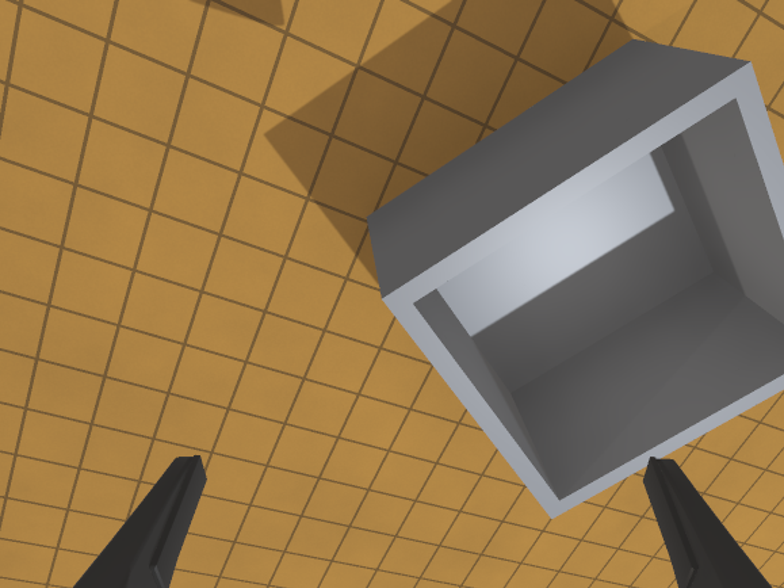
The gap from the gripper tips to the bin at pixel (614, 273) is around 16.5 cm.
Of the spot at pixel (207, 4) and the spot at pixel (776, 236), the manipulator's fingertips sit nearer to the spot at pixel (776, 236).
